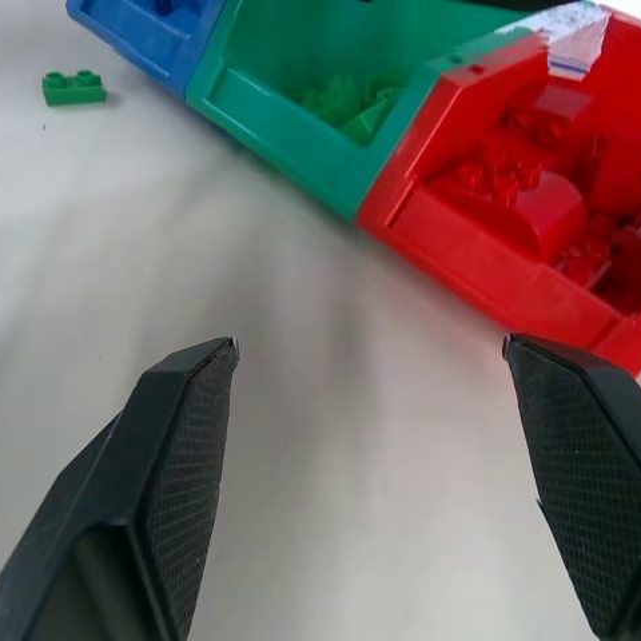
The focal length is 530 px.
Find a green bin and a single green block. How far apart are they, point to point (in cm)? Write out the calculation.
Green bin: at (290, 126), depth ≈ 24.1 cm
Single green block: at (72, 88), depth ≈ 29.6 cm
Offset across the image ≈ 13.6 cm
Depth offset = 29.6 - 24.1 = 5.5 cm
Straight-line distance = sqrt(offset across the image^2 + depth offset^2) = sqrt(13.6^2 + 5.5^2) = 14.7 cm
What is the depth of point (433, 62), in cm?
21.5
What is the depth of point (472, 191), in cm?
21.2
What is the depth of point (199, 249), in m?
0.240
